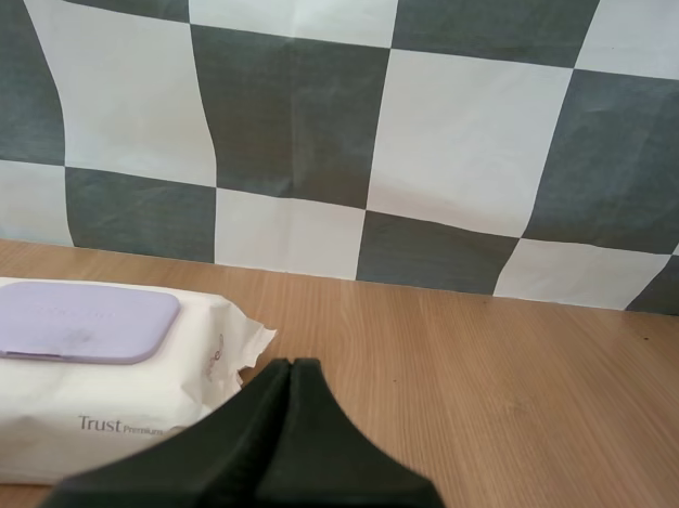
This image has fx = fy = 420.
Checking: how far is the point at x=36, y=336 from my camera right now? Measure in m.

0.224 m

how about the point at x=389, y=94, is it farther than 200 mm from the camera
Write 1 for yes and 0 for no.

1

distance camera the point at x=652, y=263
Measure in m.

0.446 m

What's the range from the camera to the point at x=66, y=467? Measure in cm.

21.7 cm

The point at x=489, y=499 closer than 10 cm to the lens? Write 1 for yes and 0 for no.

0

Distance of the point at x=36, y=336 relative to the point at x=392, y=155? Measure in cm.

30.2 cm

